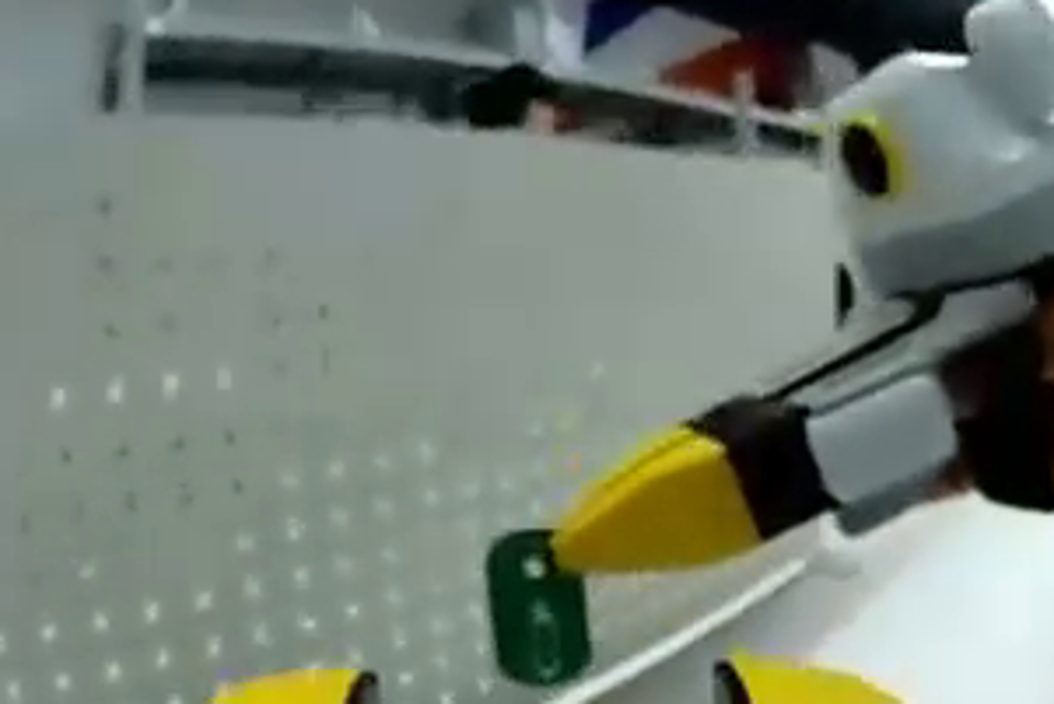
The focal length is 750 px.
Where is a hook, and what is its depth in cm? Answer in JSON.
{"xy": [537, 607], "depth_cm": 16.5}
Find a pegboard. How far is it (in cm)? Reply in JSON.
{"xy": [281, 446], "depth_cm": 33.3}
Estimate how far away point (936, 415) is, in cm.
14.5
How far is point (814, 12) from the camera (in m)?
4.24
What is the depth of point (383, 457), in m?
0.37
